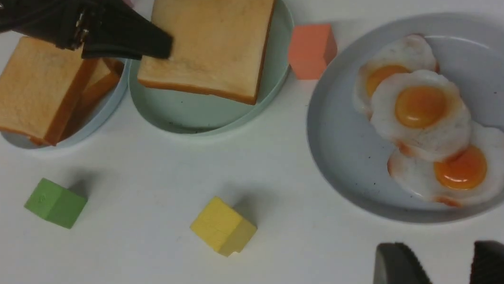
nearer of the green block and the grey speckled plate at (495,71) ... The grey speckled plate.
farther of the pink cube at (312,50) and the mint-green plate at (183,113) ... The mint-green plate.
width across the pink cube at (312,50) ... 4.7 cm.
